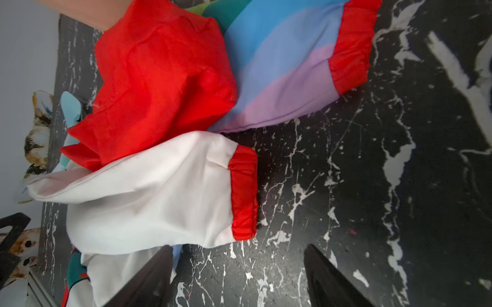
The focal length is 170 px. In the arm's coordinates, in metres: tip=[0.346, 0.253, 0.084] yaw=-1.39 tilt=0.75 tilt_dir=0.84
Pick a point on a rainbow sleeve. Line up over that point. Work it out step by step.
Rainbow sleeve: at (287, 66)
Spot straight below the gripper: (277, 223)
Gap right in the image ≈ 0.019 m
Gap up in the image ≈ 0.116 m
Image right, in the arm's axes = (cos(yaw), sin(yaw)) = (cos(-1.39), sin(-1.39)) = (0.180, -0.984)
Image up, in the arm's axes = (-sin(yaw), cos(yaw)) = (0.984, 0.180)
Move = gap right * image right + gap up * image up = 0.019 * (0.180, -0.984) + 0.116 * (0.984, 0.180) = (0.118, 0.002) m
Target = tip + move = (0.346, 0.253) + (0.118, 0.002) = (0.464, 0.255) m
Length of the move = sqrt(0.118^2 + 0.002^2) = 0.118 m
Lined up before moving (within 0.02 m)? 0.118 >= 0.02, so no
